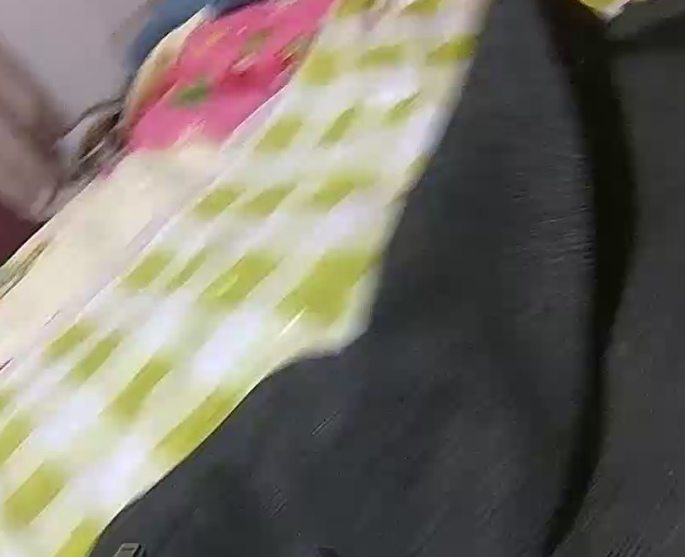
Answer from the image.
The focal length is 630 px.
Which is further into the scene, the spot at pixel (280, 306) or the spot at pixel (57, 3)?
the spot at pixel (57, 3)
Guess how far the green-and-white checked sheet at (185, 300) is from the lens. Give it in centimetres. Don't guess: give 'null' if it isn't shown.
about 49.1 cm
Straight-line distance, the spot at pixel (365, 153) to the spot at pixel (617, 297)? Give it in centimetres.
about 33.1 cm
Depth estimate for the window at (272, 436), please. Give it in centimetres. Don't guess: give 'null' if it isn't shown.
null
